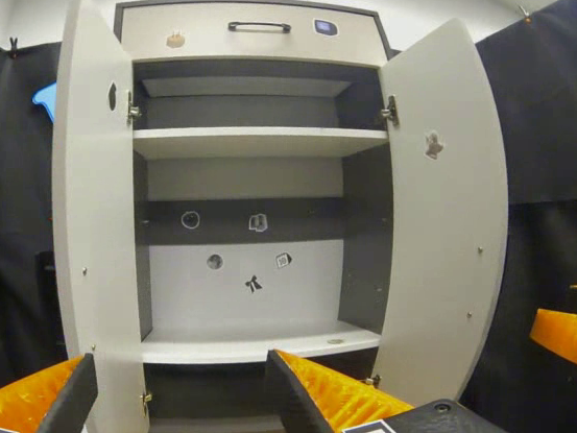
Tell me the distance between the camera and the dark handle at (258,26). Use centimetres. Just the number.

51.6

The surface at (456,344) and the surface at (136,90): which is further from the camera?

surface at (136,90)

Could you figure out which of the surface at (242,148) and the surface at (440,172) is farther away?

surface at (242,148)

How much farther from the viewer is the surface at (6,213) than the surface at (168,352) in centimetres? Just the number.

18.0

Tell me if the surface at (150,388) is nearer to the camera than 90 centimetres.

Yes

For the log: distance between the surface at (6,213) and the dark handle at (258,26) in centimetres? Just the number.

90.6

